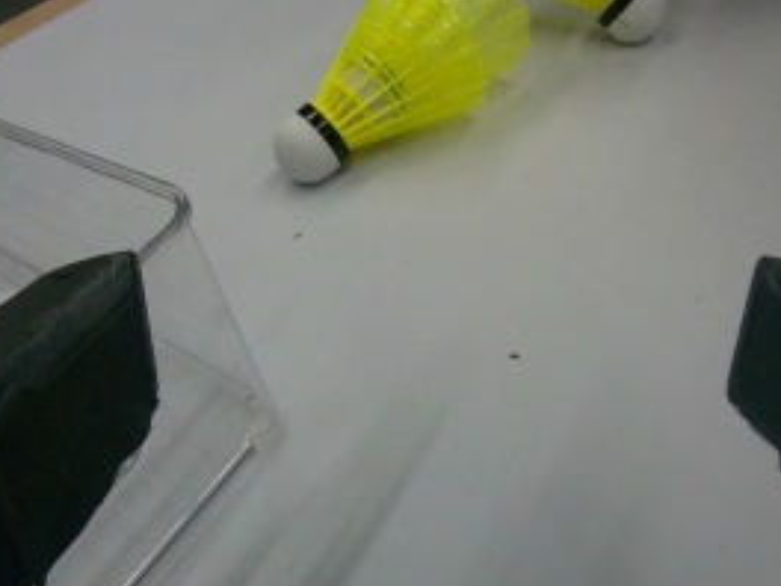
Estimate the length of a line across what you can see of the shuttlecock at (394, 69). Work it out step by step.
Physical span ≈ 5.0 cm
Opposite edges: (353, 30), (446, 117)
Span in the image = √((446 - 353)² + (117 - 30)²) = 127 px
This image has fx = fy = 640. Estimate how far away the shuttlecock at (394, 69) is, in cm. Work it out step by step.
Distance from the camera = focal length · physical span / span in the image = 640 · 5.0 / 127 = 25.2 cm
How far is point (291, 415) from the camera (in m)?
0.18
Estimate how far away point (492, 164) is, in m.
0.25
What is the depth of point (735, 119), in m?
0.25
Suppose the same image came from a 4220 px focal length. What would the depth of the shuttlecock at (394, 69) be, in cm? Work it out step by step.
Distance from the camera = focal length · physical span / span in the image = 4220 · 5.0 / 127 = 166.1 cm
